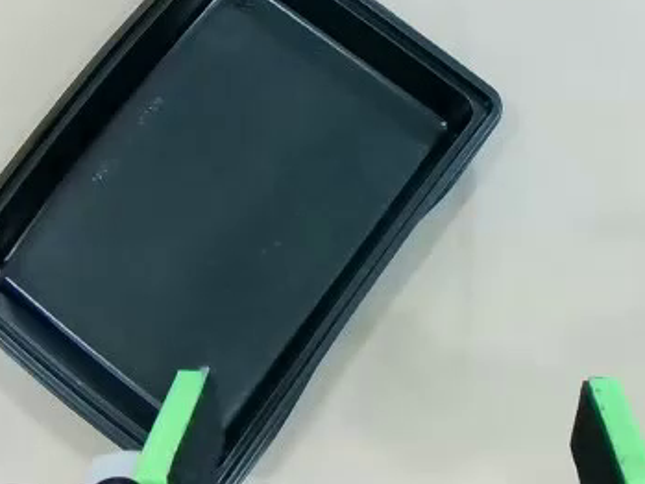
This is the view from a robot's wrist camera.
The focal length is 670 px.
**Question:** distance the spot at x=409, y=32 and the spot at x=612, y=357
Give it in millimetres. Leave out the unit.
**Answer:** 164

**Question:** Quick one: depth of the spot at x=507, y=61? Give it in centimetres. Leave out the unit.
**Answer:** 27.8

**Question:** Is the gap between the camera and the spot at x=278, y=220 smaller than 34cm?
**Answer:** Yes.

